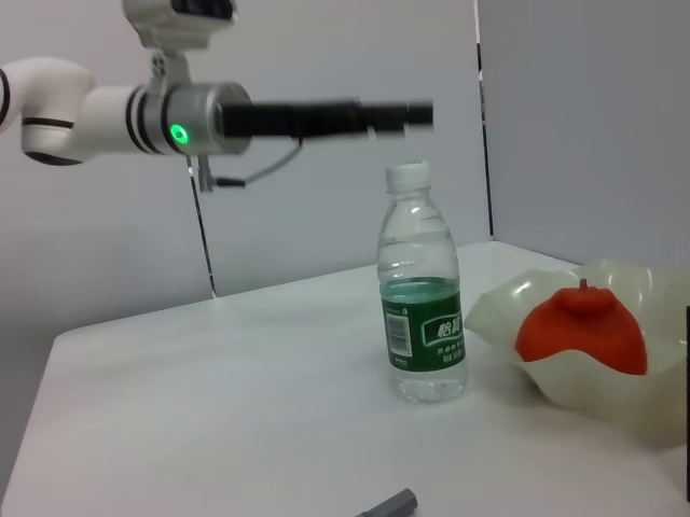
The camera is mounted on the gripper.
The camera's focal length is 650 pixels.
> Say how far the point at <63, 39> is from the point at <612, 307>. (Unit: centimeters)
about 65.1 centimeters
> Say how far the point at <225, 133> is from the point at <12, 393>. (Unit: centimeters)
about 51.5 centimeters
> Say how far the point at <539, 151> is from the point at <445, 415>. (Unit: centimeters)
about 44.7 centimeters
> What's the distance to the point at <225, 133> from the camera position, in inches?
about 20.0 inches
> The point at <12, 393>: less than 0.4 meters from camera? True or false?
false
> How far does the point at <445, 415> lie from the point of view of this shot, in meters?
about 0.470 meters
